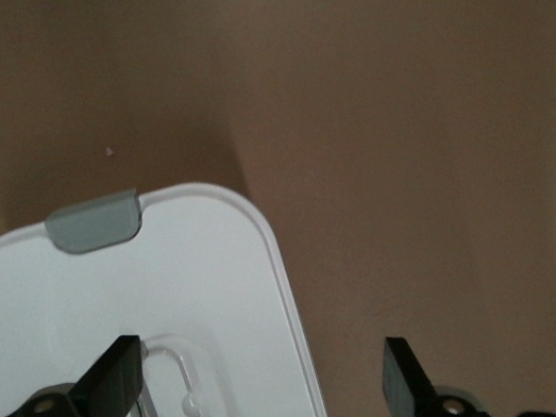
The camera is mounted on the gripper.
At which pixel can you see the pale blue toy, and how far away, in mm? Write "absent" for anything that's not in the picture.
absent
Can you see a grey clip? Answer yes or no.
yes
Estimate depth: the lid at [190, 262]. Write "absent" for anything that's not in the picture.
300 mm
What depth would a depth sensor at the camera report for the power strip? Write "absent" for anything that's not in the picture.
absent
